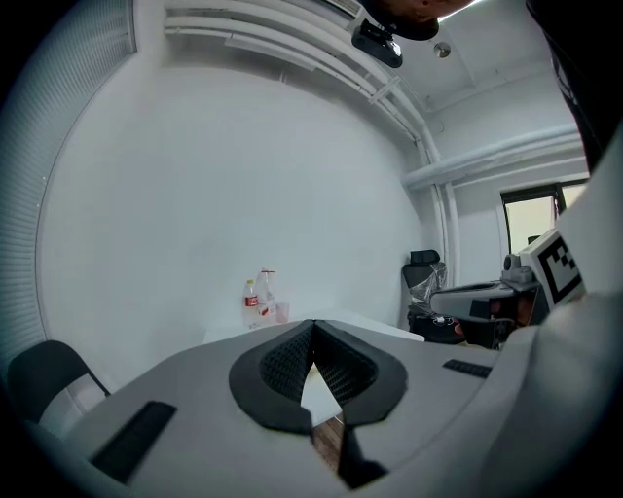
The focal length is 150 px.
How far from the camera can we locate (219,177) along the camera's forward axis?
0.652m

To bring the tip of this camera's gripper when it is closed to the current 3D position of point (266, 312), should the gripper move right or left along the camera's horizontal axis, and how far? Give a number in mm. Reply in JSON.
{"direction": "left", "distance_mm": 233}

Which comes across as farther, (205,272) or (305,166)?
(305,166)

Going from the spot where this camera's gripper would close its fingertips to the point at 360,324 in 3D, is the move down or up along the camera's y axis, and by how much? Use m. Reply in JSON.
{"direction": "down", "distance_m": 0.335}

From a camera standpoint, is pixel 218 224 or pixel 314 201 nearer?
pixel 218 224

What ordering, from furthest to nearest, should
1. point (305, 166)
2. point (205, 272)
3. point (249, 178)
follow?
point (305, 166) → point (249, 178) → point (205, 272)

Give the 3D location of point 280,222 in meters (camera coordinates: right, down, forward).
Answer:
(-0.180, -0.151, 0.816)

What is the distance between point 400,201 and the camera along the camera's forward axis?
5.371ft

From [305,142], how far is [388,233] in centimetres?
115.0

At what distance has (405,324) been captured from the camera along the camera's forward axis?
1.554 m

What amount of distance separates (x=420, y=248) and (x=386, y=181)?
1114mm

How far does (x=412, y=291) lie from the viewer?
4.432ft

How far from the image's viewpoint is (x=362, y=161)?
1.290 metres

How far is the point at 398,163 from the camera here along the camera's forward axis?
1.783 metres

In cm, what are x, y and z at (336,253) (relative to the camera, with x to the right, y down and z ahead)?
(16.7, 3.3, 101.2)

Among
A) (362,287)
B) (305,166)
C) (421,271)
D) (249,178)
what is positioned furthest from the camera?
(421,271)

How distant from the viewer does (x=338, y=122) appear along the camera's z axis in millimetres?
1180

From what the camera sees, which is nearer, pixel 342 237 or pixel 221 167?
pixel 221 167

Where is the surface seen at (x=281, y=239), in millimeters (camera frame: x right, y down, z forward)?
(-172, -50, 812)

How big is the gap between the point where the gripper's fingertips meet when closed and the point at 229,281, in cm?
69.1

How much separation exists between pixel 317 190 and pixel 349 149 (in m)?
0.665

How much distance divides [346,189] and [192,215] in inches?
41.38

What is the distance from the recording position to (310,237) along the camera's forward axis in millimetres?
910

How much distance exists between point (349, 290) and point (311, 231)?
0.532 m

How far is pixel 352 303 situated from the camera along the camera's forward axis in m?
1.074

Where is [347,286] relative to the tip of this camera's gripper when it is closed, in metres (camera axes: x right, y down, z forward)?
(0.248, 0.227, 0.939)

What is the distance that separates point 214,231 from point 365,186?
1.256m
